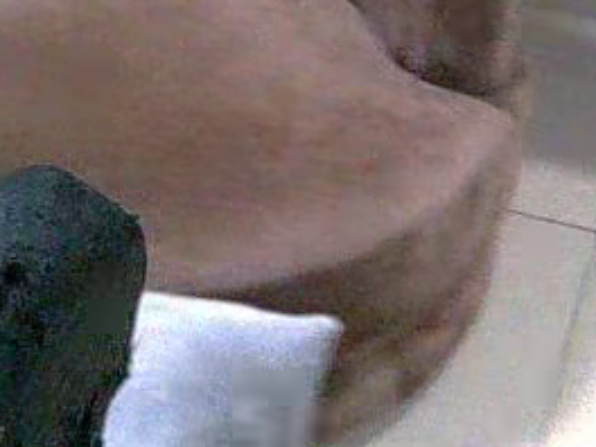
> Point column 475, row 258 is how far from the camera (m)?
about 0.848 metres
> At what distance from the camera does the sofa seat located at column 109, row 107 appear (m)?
about 0.779 metres
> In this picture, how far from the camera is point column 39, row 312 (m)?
about 0.077 metres
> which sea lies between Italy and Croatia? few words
The Adriatic Sea
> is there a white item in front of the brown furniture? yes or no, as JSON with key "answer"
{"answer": "yes"}
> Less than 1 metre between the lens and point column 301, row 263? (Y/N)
Y
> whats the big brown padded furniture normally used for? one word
Sitting
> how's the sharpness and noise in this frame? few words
Blurry and grainy
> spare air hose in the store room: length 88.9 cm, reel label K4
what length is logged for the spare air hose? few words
88.9 cm
